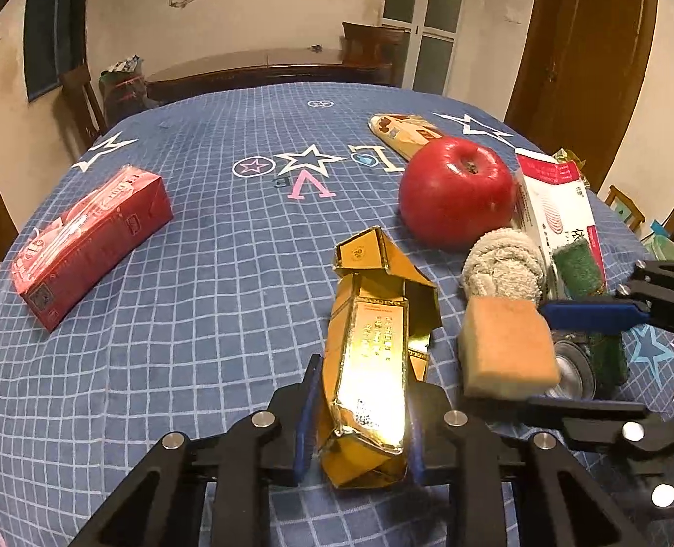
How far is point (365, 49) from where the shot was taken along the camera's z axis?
1.562 m

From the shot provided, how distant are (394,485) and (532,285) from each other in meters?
0.117

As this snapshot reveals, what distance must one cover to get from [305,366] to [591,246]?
19.6 centimetres

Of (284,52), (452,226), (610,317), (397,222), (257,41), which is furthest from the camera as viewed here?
(257,41)

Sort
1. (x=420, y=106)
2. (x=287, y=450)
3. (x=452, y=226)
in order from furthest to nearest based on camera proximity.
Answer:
(x=420, y=106) → (x=452, y=226) → (x=287, y=450)

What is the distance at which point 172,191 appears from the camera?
22.9 centimetres

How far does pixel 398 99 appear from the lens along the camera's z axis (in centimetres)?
47.4

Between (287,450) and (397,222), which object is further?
(397,222)

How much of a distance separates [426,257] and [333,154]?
157 millimetres

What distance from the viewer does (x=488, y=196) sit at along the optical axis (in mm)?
156

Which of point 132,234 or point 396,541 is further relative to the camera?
point 132,234

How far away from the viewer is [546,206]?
0.161 metres

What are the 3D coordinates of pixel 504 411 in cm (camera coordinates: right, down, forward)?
(7.9, 6.5, 11.6)

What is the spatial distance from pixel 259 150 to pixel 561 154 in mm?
366

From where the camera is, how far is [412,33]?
1657 mm

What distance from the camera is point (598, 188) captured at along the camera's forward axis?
108.4 cm

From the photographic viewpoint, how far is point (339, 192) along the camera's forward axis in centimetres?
23.3

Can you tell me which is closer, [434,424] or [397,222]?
[434,424]

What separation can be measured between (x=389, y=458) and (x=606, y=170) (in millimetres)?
1744

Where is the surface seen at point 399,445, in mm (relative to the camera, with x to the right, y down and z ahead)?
(17, 49, 74)

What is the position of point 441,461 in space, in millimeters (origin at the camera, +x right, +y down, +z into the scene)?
(24, 44, 58)

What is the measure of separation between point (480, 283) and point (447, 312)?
0.024 meters

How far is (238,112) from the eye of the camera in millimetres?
384
